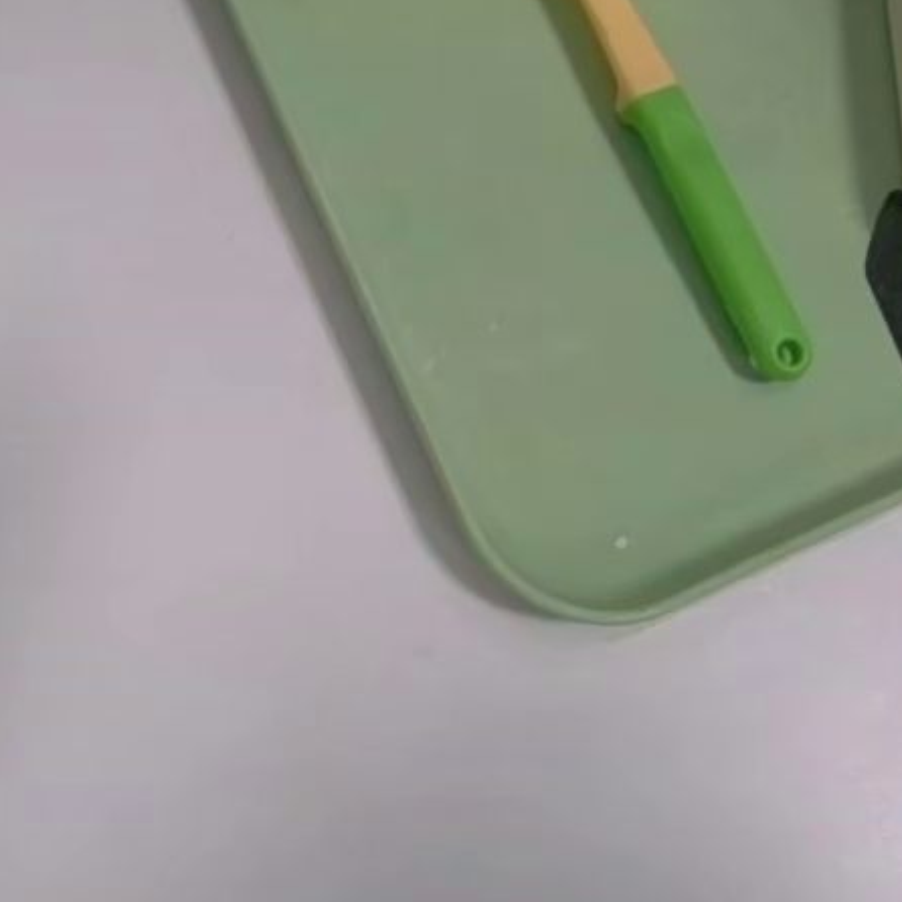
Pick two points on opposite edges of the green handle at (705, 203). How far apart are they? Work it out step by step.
True span ≈ 7.6 cm
Opposite edges: (649, 94), (796, 377)
Span in the image = √((796 − 649)² + (377 − 94)²) = 319 px
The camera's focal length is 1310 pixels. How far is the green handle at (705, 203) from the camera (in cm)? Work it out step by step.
Distance = focal length × true span ÷ span in the image = 1310 × 7.6 ÷ 319 = 31.2 cm
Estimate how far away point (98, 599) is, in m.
0.289
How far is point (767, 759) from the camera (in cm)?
28.8
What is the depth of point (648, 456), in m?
0.304
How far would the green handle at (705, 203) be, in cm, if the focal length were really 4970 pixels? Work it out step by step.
Distance = focal length × true span ÷ span in the image = 4970 × 7.6 ÷ 319 = 118.4 cm
